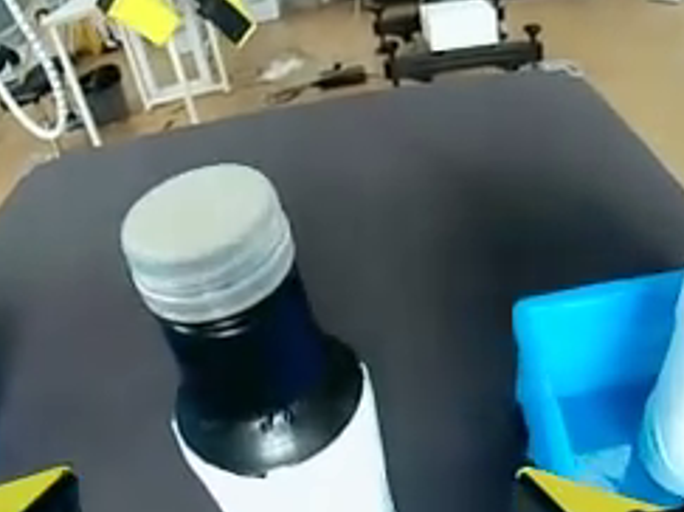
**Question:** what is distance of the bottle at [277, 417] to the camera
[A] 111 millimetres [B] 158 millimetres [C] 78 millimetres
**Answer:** B

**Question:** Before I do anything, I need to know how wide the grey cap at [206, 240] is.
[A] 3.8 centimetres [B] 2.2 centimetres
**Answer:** A

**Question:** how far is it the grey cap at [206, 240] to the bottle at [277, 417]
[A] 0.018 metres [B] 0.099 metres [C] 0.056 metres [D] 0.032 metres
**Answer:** C

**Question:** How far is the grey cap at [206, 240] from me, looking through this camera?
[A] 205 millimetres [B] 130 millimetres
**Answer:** B

